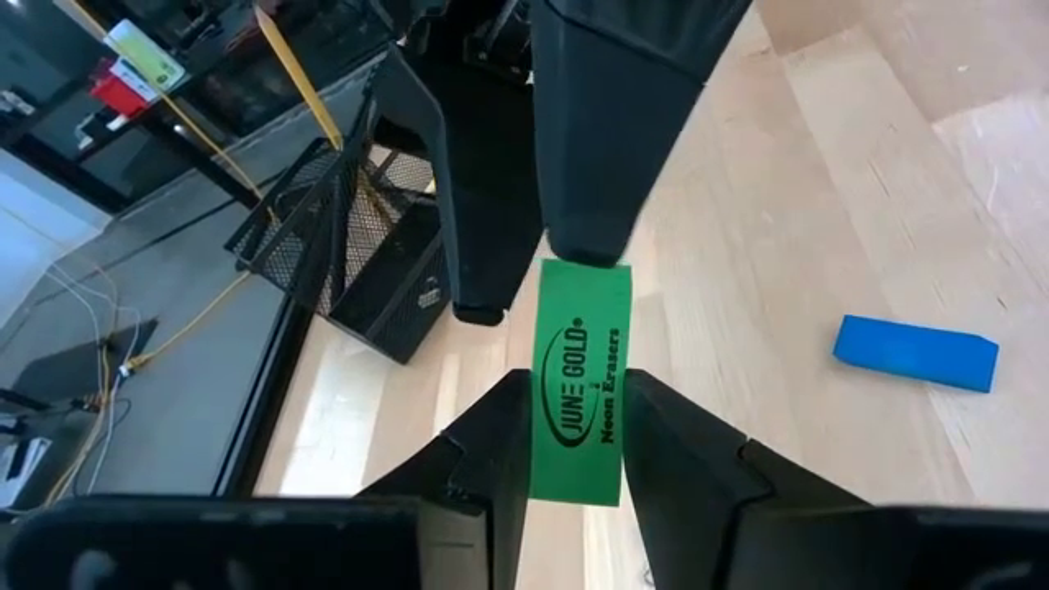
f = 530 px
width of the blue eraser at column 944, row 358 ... 21 millimetres
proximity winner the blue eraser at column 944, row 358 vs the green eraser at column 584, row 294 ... the green eraser
